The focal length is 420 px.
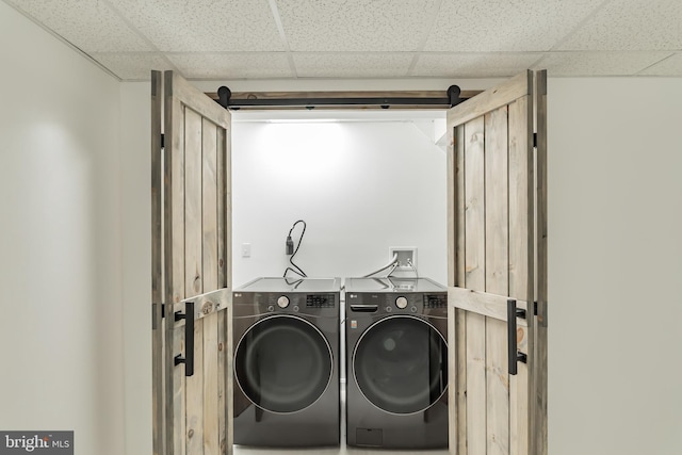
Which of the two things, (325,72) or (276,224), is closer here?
(325,72)

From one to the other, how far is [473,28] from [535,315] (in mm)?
1147

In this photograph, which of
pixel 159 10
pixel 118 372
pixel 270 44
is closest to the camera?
pixel 159 10

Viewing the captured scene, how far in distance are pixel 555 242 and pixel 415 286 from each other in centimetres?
93

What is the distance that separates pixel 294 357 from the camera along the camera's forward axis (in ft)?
8.00

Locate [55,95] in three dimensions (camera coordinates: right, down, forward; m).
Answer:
(-1.12, -0.52, 1.63)

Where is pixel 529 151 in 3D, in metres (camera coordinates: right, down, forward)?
(0.72, -0.29, 1.58)

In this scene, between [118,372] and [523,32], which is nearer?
[523,32]

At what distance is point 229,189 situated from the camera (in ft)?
7.10

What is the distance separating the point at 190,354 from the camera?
5.21 feet

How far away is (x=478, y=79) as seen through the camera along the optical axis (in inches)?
86.4

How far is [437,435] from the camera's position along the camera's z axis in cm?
245

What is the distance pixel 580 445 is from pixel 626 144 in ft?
5.03

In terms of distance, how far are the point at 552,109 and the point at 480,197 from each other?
2.12 ft

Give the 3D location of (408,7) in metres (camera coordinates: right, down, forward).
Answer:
(0.24, -0.78, 1.47)

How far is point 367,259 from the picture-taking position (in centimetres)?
345

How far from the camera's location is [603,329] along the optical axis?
6.85 ft

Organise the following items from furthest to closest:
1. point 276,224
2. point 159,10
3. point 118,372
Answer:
1. point 276,224
2. point 118,372
3. point 159,10

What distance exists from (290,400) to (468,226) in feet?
4.71

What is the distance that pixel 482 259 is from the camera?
1.93 meters

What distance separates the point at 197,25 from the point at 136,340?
1534mm

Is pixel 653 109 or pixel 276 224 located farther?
pixel 276 224

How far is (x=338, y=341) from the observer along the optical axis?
246 cm
